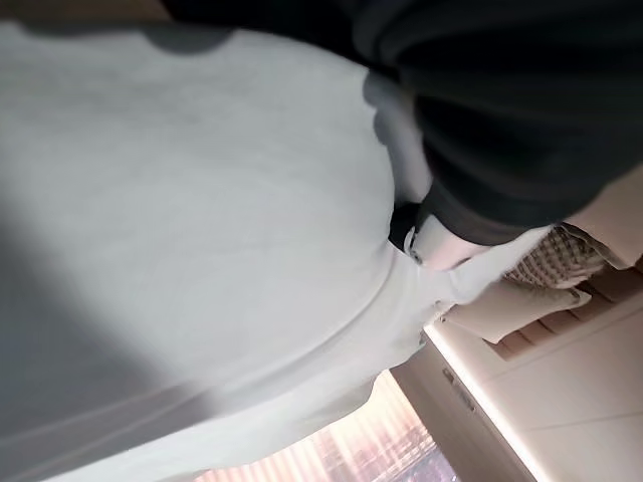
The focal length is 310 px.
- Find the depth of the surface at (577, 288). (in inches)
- 44.5in.
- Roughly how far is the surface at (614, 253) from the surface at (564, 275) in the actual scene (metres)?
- 0.147m or so.
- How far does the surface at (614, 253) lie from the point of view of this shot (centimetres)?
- About 94.9cm.
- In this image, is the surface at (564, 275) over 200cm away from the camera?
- no
